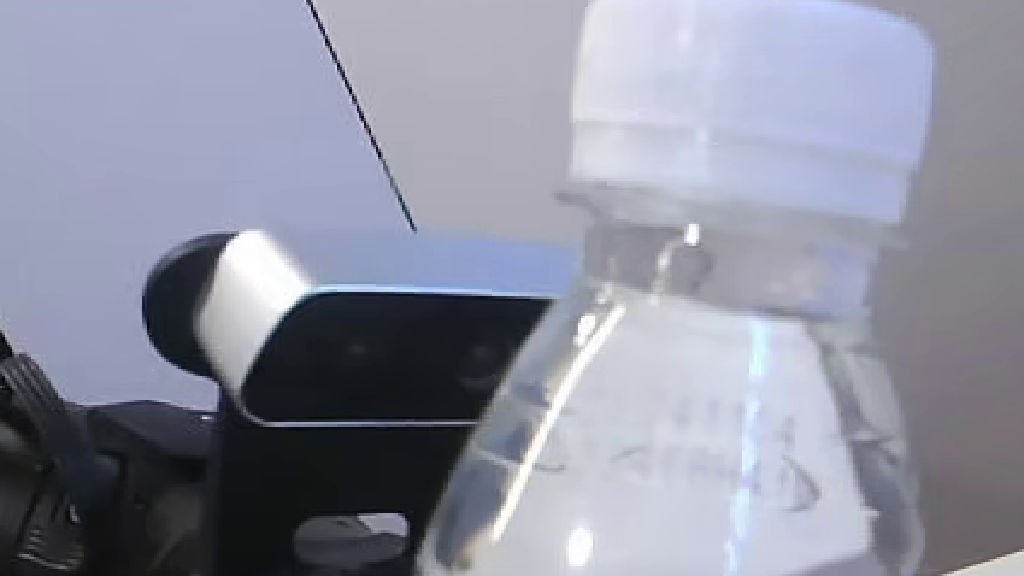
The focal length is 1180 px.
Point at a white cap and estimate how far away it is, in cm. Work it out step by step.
Pixel: (760, 97)
Edge pixels: (575, 72), (927, 118)
Size in the image = √((927 - 575)² + (118 - 72)²) = 355 px
True size ≈ 3.0 cm
Depth = focal length · true size / size in the image = 1180 · 3.0 / 355 = 10.0 cm
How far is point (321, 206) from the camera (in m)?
1.284
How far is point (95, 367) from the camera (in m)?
1.293
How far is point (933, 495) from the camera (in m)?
1.337
